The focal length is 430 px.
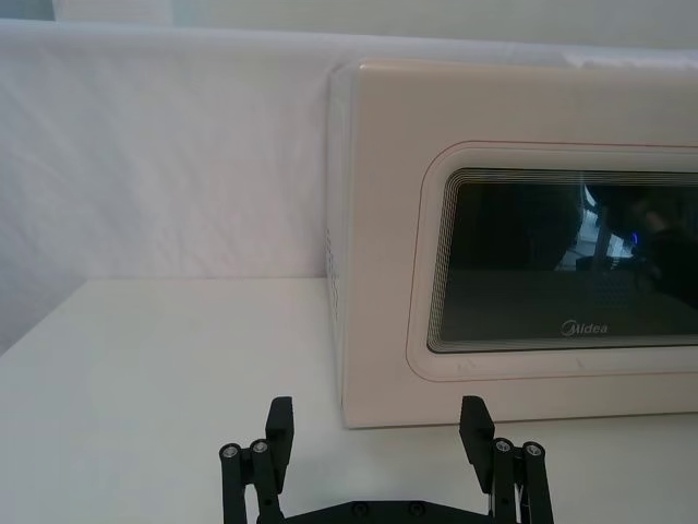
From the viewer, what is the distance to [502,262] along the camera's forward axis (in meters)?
0.271

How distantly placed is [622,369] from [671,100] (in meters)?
0.183

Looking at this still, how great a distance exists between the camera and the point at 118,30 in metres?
0.457

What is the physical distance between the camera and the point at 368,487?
27.5cm

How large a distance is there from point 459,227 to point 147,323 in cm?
36.0

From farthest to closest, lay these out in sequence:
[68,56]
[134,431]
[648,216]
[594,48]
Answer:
1. [594,48]
2. [68,56]
3. [134,431]
4. [648,216]

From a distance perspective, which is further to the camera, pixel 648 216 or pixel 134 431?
pixel 134 431

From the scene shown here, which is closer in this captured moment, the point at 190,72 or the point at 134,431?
the point at 134,431

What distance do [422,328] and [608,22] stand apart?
600 millimetres

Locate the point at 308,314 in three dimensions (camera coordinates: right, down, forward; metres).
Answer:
(-0.051, 0.060, 0.493)

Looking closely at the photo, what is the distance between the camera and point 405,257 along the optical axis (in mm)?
255

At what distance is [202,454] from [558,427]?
26.1 cm

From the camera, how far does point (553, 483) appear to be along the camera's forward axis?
0.906 feet

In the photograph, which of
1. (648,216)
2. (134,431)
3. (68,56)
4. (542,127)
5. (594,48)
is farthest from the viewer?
(594,48)

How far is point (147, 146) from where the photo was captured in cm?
50.3

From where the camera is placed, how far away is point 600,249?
276 millimetres

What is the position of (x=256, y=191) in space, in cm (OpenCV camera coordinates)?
(-12.0, -8.8, 54.0)

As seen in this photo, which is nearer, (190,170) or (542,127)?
(542,127)

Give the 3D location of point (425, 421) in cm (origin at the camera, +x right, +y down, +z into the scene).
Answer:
(5.3, 11.6, 31.3)

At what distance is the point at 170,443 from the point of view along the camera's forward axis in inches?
12.12

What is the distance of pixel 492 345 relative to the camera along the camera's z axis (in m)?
0.295

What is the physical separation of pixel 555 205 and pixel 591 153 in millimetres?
35

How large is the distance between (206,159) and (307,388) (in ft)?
0.999
